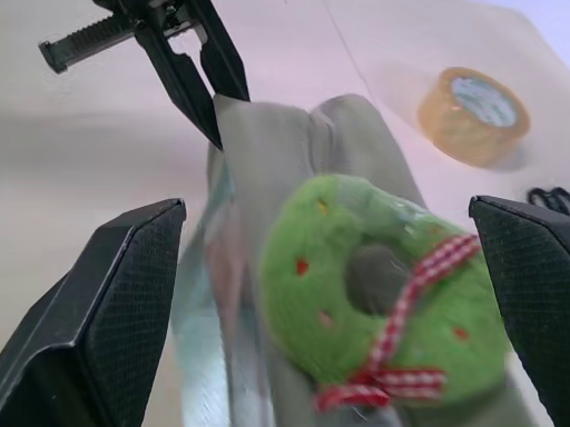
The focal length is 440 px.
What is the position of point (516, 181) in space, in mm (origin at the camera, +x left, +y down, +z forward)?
(-243, -34, 459)

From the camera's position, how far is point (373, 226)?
0.143 metres

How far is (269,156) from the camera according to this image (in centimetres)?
17.5

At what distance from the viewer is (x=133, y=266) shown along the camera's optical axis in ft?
0.239

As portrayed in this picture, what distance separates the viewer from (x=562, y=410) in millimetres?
73

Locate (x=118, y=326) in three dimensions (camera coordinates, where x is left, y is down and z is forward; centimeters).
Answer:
(2.5, 1.7, 6.7)

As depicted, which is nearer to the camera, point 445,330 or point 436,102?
point 445,330

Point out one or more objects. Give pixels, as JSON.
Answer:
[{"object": "keychain", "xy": [380, 281]}]

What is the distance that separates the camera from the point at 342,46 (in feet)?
1.737

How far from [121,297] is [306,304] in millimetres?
72

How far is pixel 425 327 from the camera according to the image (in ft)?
0.429

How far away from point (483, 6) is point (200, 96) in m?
0.705

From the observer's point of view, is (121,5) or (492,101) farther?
(492,101)

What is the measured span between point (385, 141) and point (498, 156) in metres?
0.316

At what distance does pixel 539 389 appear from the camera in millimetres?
80

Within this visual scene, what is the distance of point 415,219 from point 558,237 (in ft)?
0.238

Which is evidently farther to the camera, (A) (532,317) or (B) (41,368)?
(A) (532,317)

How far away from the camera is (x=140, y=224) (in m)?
0.081
